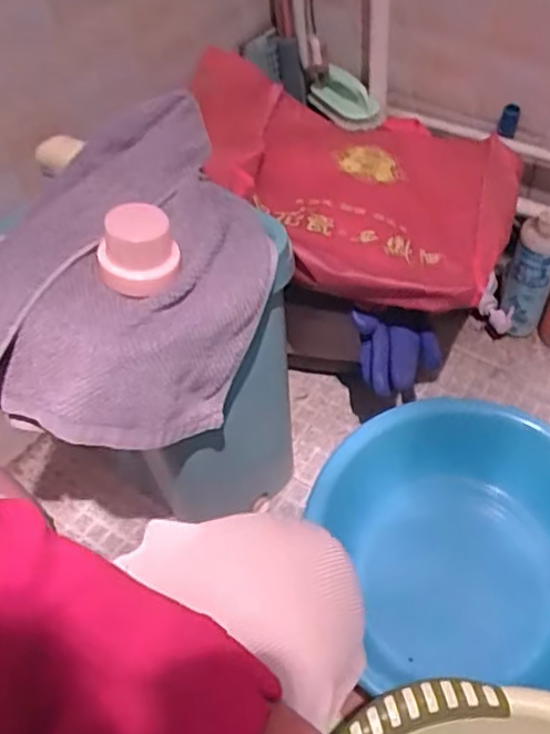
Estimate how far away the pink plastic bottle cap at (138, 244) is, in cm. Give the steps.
Edges: (138, 202), (138, 298)
Physical span ~ 7.2 cm
Span in the image = 298 - 202 = 96 px
Focal length ~ 700 px
Depth = focal length * physical span / span in the image = 700 * 7.2 / 96 = 52.5 cm
